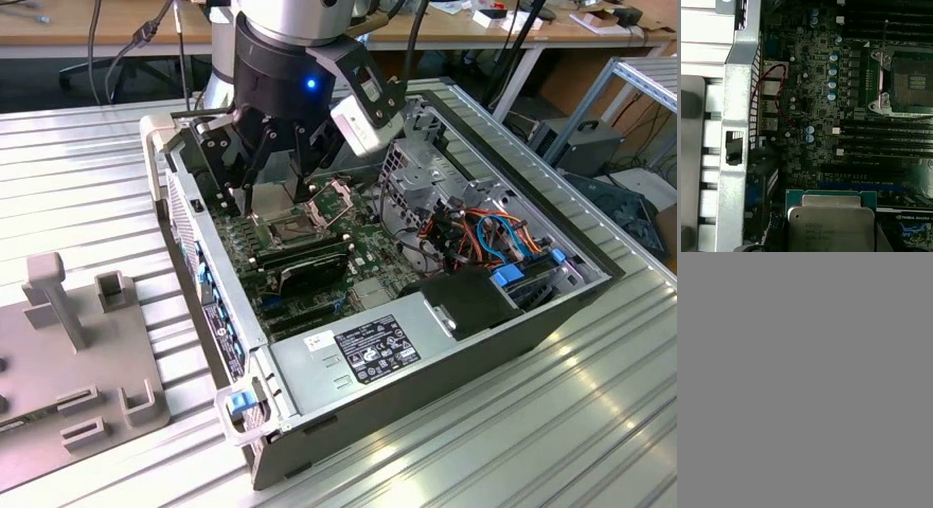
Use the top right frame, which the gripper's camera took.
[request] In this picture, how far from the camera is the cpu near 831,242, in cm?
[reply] 15.1 cm from the camera.
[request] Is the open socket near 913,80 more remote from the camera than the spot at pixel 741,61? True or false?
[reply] true
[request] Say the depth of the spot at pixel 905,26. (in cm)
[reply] Roughly 33.0 cm from the viewpoint.
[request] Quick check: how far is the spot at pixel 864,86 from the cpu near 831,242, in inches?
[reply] The distance is about 8.4 in.
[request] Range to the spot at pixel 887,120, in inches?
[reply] About 13.1 in.
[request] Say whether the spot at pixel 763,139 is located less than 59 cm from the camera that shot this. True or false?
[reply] true
